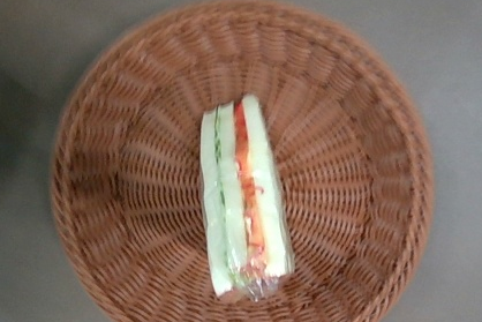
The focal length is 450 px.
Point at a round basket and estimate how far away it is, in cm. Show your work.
Position in the image: (351, 74)
Opposite edges: (52, 186), (432, 186)
Size in the image = 432 - 52 = 380 px
Real size ~ 29.2 cm
Depth = focal length * real size / size in the image = 450 * 29.2 / 380 = 34.6 cm
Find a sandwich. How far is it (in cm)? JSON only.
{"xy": [245, 201], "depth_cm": 28.9}
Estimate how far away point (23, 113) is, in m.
0.388
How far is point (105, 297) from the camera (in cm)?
36.2
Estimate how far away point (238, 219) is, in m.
0.285
